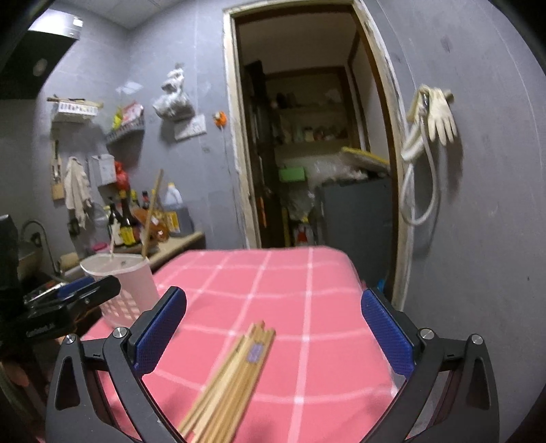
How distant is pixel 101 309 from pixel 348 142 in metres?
2.21

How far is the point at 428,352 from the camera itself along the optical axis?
49 mm

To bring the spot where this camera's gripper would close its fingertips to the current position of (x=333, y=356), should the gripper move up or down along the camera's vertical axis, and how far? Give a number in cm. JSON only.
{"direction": "down", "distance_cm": 12.0}

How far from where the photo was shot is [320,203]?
131.1cm

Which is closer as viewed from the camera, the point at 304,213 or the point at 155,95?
the point at 155,95

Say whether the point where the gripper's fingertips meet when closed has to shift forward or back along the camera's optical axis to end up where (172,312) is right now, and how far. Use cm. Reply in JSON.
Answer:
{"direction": "back", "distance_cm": 4.0}

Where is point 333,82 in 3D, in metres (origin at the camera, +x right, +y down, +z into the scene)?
(0.649, -1.512, 1.738)

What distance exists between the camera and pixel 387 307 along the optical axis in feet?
0.27

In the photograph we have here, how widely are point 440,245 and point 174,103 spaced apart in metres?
1.30

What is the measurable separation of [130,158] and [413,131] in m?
1.38

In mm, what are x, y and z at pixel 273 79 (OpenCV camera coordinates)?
(23, -1578, 1823)

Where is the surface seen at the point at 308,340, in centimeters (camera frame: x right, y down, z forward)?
(5.0, 15.2, 25.1)

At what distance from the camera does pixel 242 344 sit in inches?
9.84

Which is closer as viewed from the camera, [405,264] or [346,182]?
[405,264]

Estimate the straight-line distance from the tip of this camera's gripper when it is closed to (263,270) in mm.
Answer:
333

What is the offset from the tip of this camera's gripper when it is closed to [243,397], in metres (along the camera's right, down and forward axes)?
(-0.030, 0.140, 0.035)

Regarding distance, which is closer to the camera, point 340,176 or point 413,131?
point 413,131

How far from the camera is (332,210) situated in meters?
1.19

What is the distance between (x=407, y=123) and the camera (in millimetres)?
672

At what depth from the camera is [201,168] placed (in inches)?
35.26

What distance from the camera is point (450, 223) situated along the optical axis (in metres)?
0.57

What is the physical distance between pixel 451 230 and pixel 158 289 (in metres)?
0.95

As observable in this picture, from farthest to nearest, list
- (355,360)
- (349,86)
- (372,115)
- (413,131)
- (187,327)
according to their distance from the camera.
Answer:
(349,86)
(372,115)
(413,131)
(187,327)
(355,360)

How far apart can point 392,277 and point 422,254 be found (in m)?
0.23

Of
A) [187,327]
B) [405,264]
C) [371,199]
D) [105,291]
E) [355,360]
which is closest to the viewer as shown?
[105,291]

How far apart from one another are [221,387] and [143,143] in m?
1.15

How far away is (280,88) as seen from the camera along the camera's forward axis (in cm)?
187.1
